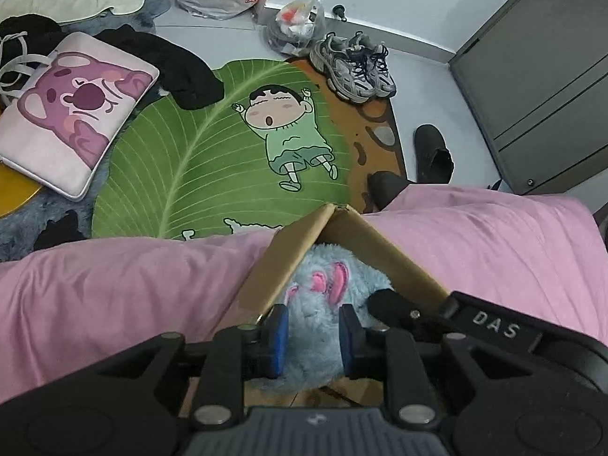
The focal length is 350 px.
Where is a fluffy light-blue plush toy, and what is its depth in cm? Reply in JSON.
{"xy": [324, 277], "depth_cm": 19.4}
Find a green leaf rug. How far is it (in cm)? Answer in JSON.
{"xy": [187, 161], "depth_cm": 72.7}
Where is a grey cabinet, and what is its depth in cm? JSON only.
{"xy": [575, 81], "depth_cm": 86.8}
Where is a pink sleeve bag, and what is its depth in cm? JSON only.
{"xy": [70, 114], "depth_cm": 54.8}
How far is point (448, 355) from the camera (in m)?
0.086
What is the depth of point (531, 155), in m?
1.092
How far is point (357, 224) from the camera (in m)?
0.189
